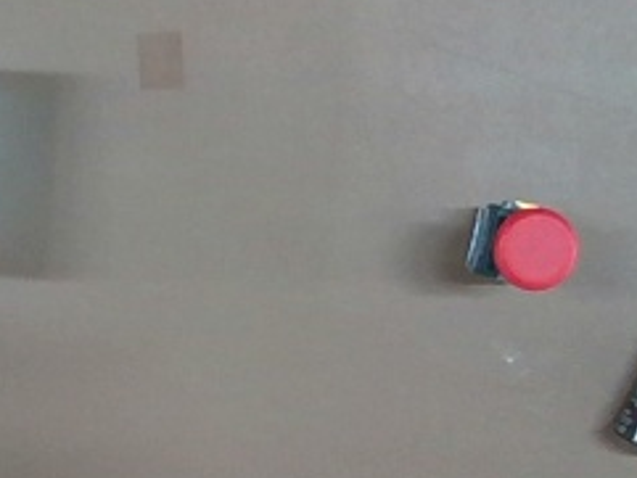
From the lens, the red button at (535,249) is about 47.0 cm away.
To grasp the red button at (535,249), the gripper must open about 3.9 cm.
